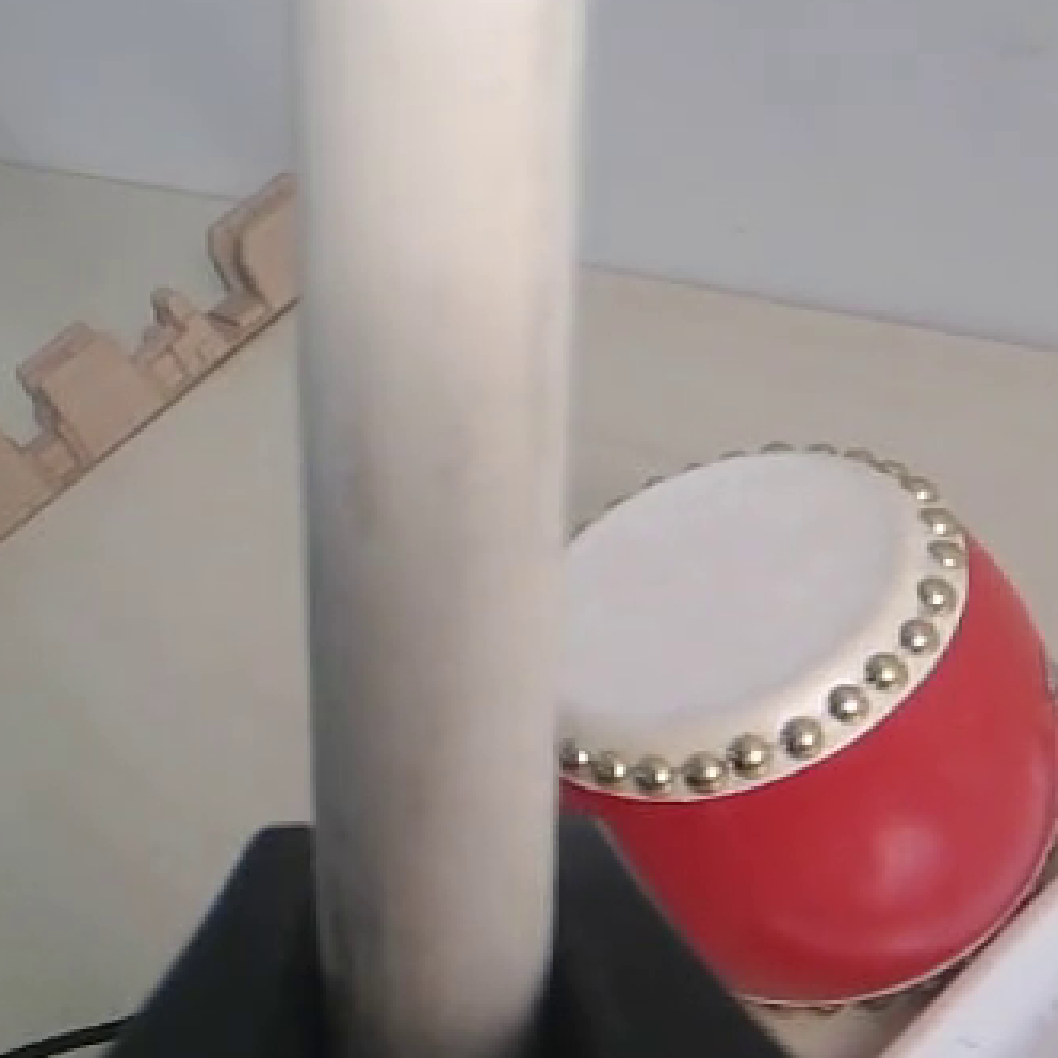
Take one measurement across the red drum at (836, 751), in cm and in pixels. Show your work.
Real span ≈ 14.0 cm
Endpoints: (629, 500), (988, 934)
Span in pixels = sqrt((988 - 629)^2 + (934 - 500)^2) = 563 px
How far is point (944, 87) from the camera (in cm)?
53.5
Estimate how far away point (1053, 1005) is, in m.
0.39
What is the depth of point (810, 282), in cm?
65.7
